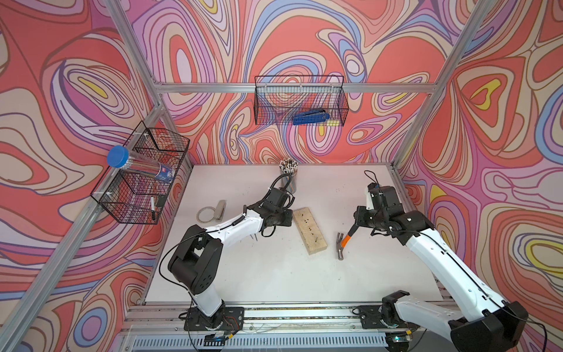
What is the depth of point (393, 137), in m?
1.143
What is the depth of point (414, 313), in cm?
57.4
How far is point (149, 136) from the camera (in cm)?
84.2
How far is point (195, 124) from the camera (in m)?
1.063
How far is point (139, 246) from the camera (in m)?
0.836
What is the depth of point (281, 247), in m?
0.930
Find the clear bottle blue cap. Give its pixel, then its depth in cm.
(119, 156), 63.0 cm
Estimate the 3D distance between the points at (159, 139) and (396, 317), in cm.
113.5
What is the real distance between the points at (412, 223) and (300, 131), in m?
0.736
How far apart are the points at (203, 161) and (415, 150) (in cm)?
114.9
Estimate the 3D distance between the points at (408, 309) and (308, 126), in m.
0.846
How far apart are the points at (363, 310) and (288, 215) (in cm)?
41.7
